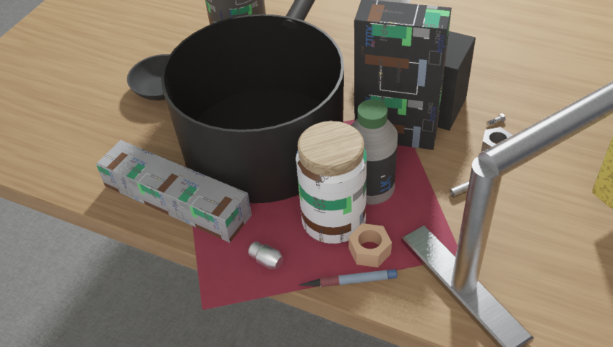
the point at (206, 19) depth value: 102cm
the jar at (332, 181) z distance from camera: 65cm
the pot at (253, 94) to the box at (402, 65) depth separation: 16cm
